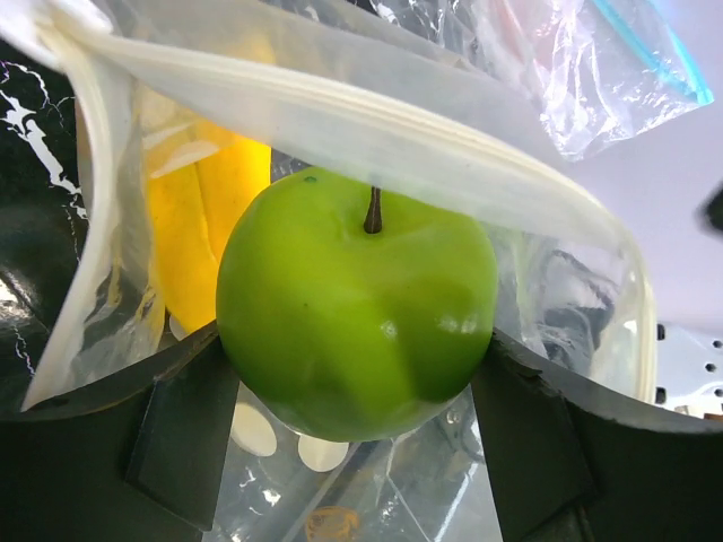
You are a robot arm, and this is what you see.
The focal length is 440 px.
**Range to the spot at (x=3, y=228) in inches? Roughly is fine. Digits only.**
7

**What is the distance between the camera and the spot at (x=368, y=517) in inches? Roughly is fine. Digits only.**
13

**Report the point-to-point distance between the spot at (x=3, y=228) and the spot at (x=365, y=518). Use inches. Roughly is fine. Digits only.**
11

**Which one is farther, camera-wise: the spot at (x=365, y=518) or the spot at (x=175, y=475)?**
spot at (x=365, y=518)

